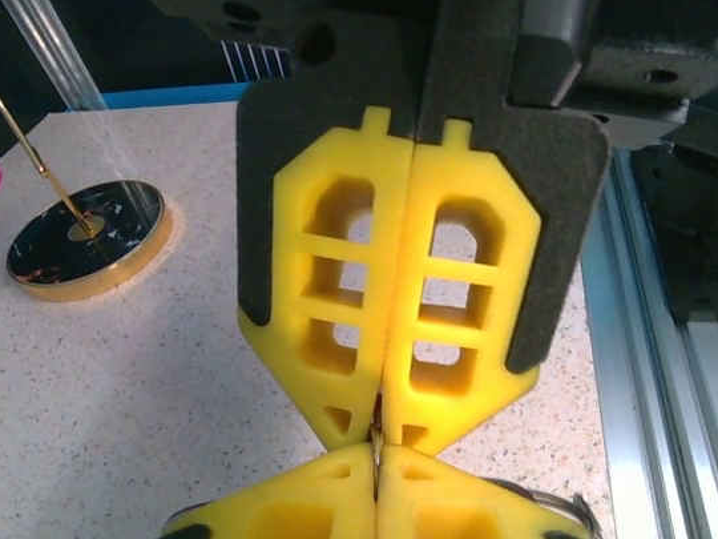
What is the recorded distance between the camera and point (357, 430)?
0.092m

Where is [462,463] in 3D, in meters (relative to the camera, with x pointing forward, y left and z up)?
(0.303, -0.061, -0.115)

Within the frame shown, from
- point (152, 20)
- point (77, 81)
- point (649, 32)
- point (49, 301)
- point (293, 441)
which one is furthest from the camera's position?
point (77, 81)

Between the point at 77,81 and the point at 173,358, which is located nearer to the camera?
the point at 173,358

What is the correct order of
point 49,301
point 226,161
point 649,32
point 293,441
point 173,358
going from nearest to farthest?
point 649,32 < point 293,441 < point 173,358 < point 49,301 < point 226,161

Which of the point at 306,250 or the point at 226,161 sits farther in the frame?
the point at 226,161

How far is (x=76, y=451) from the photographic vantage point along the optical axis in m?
0.354

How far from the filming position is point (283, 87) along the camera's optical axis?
77mm

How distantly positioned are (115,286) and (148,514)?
225 millimetres

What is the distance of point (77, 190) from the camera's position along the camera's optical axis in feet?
1.972

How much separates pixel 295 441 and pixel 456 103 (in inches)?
11.74

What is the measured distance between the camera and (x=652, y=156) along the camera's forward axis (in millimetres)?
452

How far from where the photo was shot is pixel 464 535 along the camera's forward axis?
0.232 feet

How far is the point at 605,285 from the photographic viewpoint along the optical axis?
38.2 cm

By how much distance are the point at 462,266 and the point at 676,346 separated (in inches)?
12.72

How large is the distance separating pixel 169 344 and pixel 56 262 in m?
0.157

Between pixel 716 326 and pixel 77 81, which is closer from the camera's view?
pixel 716 326

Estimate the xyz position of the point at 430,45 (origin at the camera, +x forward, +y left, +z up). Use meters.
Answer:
(0.072, -0.010, 0.031)

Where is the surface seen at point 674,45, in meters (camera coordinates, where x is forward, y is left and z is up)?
(0.082, -0.051, 0.036)

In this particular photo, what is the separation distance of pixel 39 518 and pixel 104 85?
2.243 ft

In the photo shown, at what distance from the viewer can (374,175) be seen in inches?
3.04

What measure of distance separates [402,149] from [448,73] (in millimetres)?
12

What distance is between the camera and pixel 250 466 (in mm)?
325
